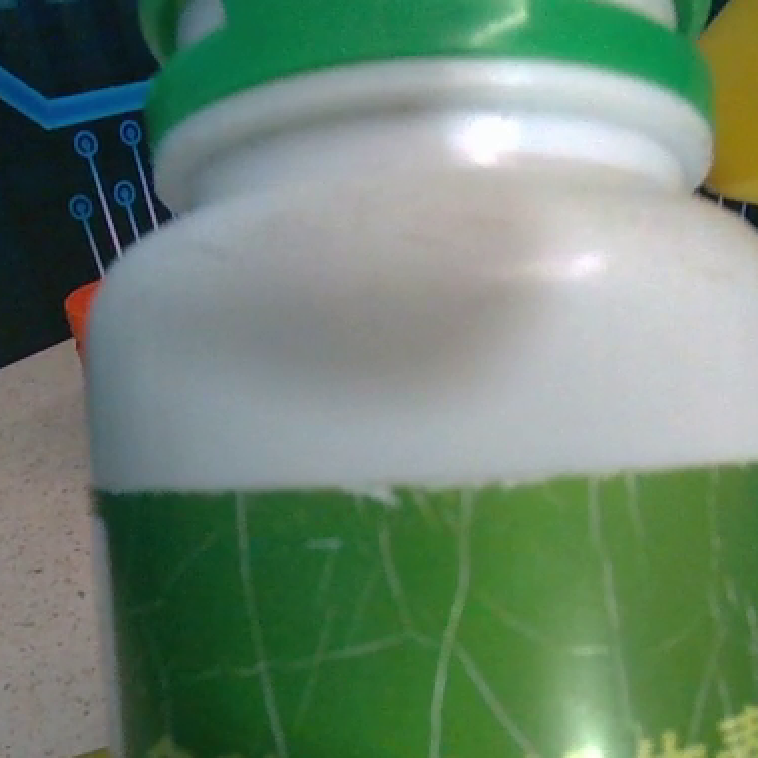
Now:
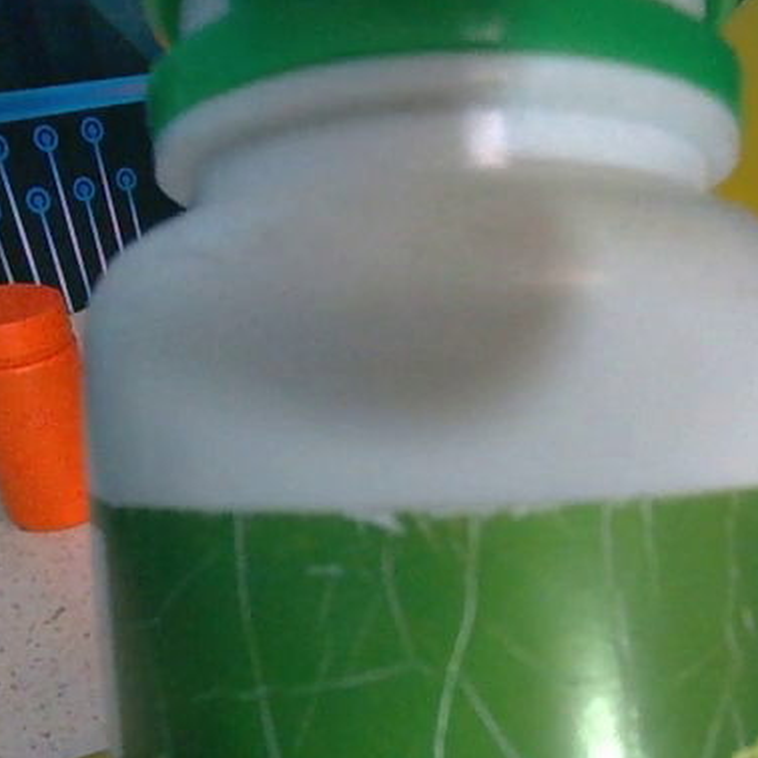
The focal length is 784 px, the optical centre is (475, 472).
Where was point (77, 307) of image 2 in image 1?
hidden
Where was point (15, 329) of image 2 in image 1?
hidden
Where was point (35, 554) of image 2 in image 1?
hidden
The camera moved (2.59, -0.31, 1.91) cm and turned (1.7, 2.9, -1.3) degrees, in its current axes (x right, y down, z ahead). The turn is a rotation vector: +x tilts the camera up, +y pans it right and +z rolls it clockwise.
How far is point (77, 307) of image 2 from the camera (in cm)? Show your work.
Match in image 1: hidden, so can't triangulate
Depth ≈ 60.3 cm
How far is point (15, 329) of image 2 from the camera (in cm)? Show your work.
Match in image 1: hidden, so can't triangulate
Depth ≈ 32.7 cm
